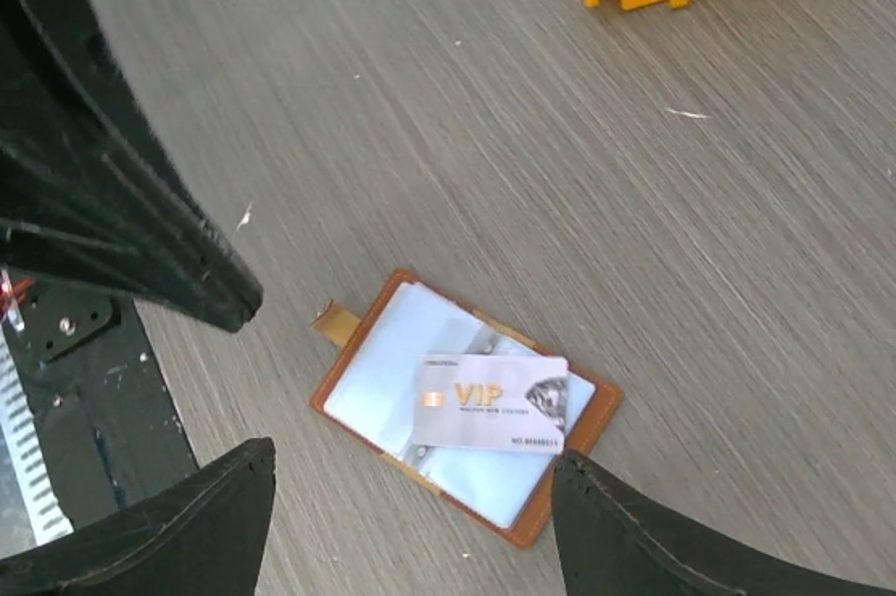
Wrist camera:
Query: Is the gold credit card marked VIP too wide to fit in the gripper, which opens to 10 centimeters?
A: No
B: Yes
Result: A
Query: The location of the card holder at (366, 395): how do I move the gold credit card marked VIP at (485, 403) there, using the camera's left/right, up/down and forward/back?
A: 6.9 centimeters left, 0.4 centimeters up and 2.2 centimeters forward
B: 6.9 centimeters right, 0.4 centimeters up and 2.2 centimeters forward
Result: A
